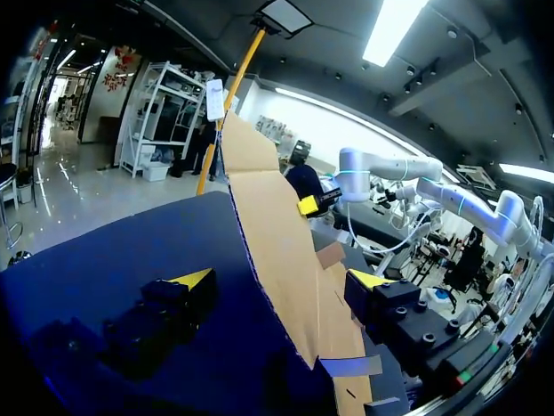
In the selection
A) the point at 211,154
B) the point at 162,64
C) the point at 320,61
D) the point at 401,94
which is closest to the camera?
the point at 211,154

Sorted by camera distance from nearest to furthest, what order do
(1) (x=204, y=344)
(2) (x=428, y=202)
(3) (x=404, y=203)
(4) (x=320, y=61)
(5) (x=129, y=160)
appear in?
1. (1) (x=204, y=344)
2. (2) (x=428, y=202)
3. (3) (x=404, y=203)
4. (5) (x=129, y=160)
5. (4) (x=320, y=61)

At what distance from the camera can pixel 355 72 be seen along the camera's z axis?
10.119ft

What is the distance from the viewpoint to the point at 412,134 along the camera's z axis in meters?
3.620

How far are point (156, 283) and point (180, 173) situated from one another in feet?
11.393

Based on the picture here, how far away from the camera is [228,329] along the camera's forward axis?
0.230m

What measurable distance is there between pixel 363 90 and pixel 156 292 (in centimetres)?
514.7

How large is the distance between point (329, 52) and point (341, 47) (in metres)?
0.371

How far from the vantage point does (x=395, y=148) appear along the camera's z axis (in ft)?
13.399

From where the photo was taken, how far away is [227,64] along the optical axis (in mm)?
3634

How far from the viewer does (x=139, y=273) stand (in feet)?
0.796

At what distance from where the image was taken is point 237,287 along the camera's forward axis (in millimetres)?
324

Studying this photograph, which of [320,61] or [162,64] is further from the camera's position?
[320,61]

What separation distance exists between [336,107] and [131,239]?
16.169ft

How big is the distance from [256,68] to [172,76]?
108.63 inches

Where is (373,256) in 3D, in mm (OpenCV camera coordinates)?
(1158, 588, 2013)

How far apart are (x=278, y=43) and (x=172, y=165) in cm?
343.4

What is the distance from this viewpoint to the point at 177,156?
306.1cm

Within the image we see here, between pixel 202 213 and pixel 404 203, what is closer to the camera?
pixel 202 213

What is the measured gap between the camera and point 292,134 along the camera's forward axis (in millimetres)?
4564

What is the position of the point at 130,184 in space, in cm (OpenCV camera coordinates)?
(-203.0, -30.7, 200.2)

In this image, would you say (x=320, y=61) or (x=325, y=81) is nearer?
(x=320, y=61)

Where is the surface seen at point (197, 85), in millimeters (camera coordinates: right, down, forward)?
(-1464, -2230, 2675)
